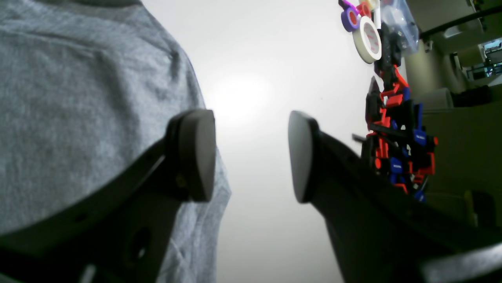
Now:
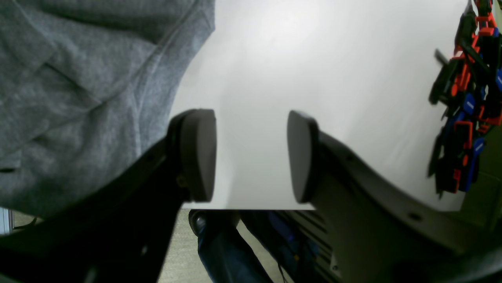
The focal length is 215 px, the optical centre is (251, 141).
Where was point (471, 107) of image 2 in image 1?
[399, 167]
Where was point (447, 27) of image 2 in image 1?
[355, 113]
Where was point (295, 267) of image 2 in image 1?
out of view
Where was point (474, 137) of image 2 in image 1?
[412, 193]
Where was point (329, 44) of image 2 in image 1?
[259, 169]
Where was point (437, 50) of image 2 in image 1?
[353, 134]
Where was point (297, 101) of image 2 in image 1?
[243, 232]
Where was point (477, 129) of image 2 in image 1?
[411, 183]
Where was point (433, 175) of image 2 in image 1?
hidden
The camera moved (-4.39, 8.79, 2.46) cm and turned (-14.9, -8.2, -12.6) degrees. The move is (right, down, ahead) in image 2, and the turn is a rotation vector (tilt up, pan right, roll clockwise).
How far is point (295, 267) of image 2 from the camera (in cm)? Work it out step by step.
Match in image 1: out of view, so can't triangulate
Depth ≈ 60.2 cm
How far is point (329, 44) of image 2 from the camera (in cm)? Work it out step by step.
Match in image 1: (259, 169)
Lens distortion: small
Without the rotation = (259, 169) rotated by (14.9, 8.2, 12.6) degrees = (290, 118)
Disparity in y = 118 - 44 = 74 px
Pixels from centre = 118 - 141 = -23 px
Depth = (focal length * move down - pixels from centre * move ahead) / disparity = (215 * 8.79 - (-23) * 2.46) / 74 = (1889.85 - (-56.58)) / 74 = 1946.43 / 74 = 26.3 cm
